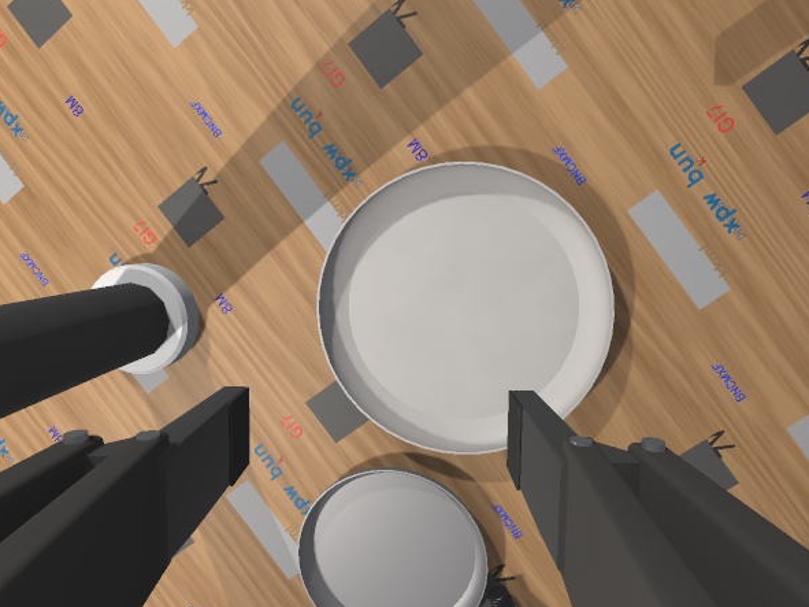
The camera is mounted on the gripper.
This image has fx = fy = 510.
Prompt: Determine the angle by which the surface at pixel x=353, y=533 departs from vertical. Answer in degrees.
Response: approx. 90 degrees

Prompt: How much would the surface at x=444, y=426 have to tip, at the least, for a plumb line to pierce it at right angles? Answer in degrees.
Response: approx. 23 degrees

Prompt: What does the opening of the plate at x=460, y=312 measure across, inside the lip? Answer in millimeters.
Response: approx. 215 mm

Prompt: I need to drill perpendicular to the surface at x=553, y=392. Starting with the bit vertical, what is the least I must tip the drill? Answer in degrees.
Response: approx. 24 degrees

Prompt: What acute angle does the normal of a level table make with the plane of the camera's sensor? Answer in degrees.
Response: approx. 79 degrees

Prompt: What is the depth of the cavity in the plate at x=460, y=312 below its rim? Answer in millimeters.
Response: approx. 18 mm

